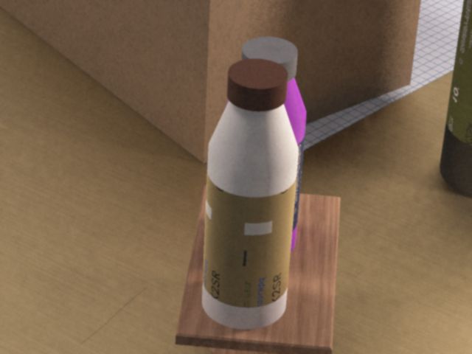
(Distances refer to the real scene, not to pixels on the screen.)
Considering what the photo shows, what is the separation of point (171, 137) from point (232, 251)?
1.028 ft

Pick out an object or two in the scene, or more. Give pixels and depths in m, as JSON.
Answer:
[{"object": "bottle", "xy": [250, 200], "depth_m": 0.752}]

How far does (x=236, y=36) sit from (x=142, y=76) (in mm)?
100

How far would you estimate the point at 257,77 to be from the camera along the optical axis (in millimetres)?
734

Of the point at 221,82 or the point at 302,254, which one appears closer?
the point at 302,254

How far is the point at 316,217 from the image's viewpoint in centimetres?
88.8

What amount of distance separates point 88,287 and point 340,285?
0.159m

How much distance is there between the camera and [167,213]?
0.998 metres

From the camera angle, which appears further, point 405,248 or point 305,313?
point 405,248

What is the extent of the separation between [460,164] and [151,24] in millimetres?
237

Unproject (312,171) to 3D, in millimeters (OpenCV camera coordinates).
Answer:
(54, -4, 1049)

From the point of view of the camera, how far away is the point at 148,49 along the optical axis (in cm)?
106.1

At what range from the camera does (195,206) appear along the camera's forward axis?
1.006 metres

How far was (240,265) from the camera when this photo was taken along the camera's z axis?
0.776 metres

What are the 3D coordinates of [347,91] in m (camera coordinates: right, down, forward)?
(0.084, -0.064, 1.111)

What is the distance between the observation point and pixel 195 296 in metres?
0.821

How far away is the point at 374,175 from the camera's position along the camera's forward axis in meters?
1.048

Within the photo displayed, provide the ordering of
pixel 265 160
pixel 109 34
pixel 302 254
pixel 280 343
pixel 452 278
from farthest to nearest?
pixel 109 34 > pixel 452 278 > pixel 302 254 > pixel 280 343 > pixel 265 160
